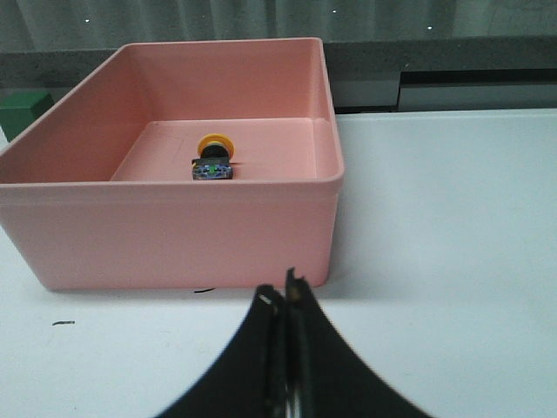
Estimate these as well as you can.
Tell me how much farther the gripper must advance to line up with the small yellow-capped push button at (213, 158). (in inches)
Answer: 12.5 in
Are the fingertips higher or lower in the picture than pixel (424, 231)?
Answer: lower
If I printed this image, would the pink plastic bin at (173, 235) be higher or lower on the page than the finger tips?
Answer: higher
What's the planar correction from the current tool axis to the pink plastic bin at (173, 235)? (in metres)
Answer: 0.073 m to the left / 0.053 m down
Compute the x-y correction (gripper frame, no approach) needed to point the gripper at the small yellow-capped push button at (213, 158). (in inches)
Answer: 2.7 in to the left / 1.6 in down
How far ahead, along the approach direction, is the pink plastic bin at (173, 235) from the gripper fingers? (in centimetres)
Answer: 16.2 cm
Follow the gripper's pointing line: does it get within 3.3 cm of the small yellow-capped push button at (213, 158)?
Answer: no
